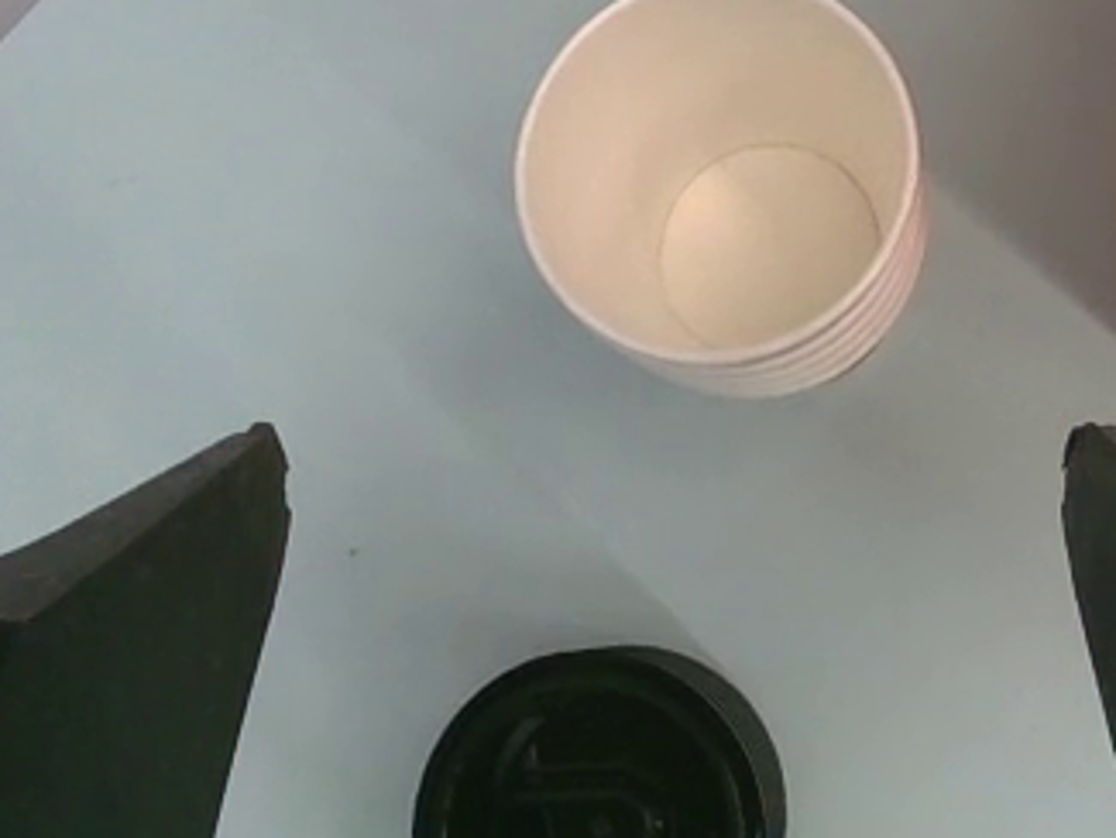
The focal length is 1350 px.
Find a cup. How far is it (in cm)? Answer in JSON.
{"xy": [715, 170], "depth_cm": 37.7}
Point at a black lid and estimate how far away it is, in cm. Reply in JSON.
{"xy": [599, 815], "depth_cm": 34.3}
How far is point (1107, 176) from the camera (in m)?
0.41
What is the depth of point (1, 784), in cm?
8.8
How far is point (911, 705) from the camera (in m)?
0.39
